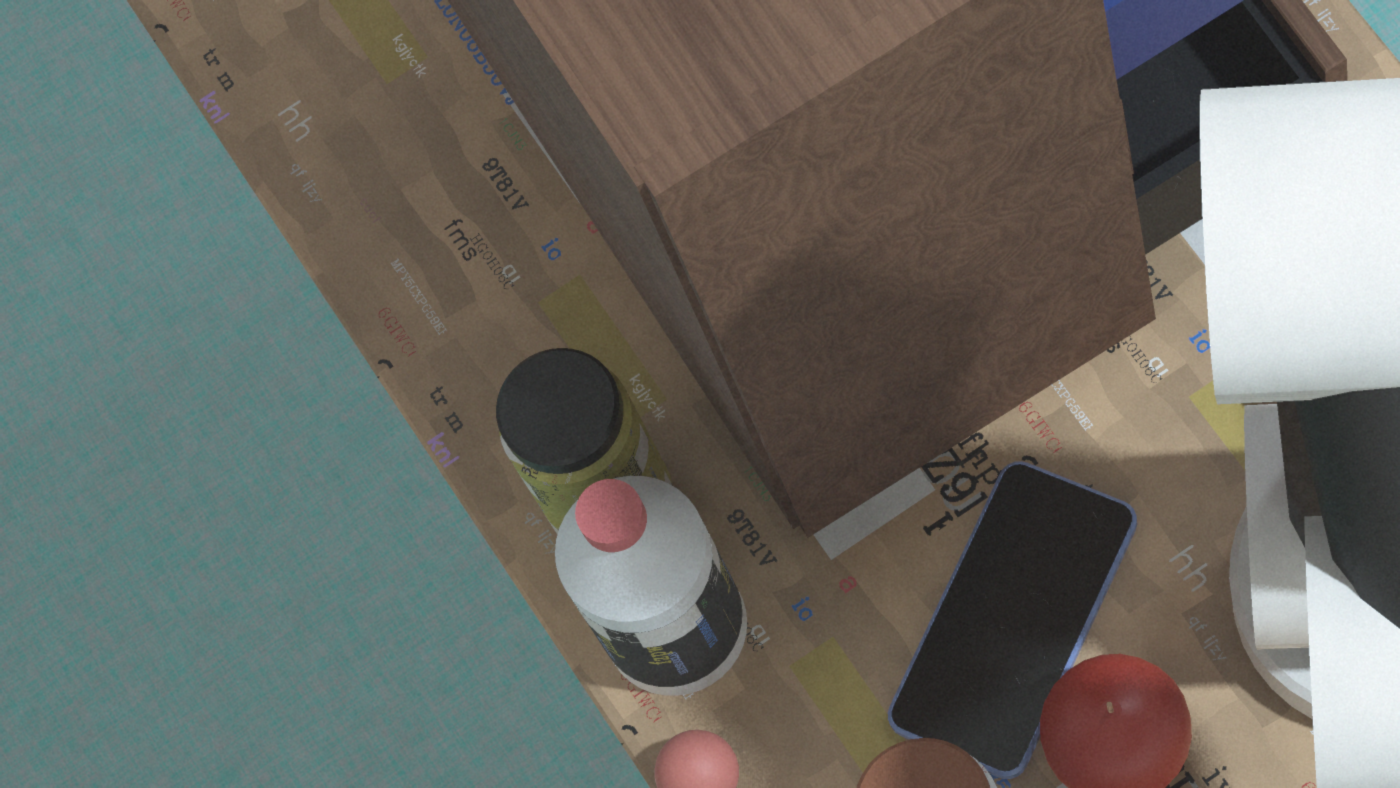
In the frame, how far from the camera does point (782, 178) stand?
63.02 inches

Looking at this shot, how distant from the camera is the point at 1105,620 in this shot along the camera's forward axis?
1906 mm

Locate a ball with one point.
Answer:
(696, 762)

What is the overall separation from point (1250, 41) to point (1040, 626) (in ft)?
0.990

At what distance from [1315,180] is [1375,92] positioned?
0.046 m

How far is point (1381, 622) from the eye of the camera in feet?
4.724

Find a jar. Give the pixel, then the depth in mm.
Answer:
(571, 428), 1836 mm

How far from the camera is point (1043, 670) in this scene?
189.4 cm

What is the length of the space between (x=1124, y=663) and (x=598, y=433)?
0.262 metres

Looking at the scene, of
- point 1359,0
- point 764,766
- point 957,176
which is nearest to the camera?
point 957,176

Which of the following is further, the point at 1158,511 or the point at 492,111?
the point at 492,111

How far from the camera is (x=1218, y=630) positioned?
74.60 inches

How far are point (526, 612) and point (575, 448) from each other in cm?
107.7

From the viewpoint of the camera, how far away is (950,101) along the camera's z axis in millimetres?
1626

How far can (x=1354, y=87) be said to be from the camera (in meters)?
1.383

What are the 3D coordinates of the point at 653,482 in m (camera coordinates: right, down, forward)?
(-0.021, 0.040, 1.831)

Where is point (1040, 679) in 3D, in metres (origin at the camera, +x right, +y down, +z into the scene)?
(0.160, 0.134, 1.892)

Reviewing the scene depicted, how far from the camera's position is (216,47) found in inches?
82.33

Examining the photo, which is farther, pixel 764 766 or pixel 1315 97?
pixel 764 766
